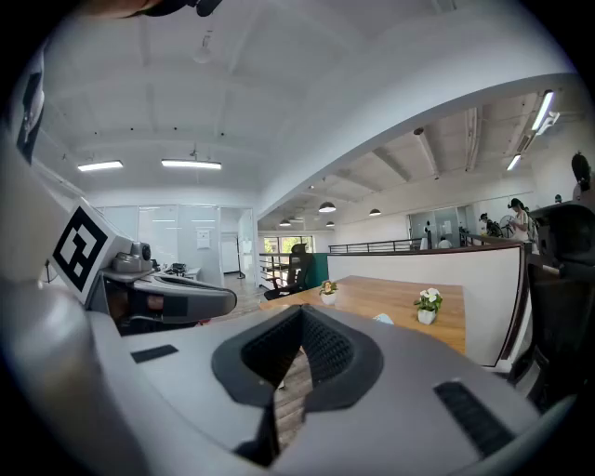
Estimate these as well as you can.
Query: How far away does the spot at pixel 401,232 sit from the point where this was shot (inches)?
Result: 195.3 inches
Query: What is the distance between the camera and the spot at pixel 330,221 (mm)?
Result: 6123 millimetres
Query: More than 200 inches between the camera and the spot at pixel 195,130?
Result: No
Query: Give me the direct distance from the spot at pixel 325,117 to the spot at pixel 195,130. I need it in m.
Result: 2.737 metres
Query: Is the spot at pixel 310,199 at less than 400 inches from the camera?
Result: Yes
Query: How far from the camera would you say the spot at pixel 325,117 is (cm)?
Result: 168.0 centimetres
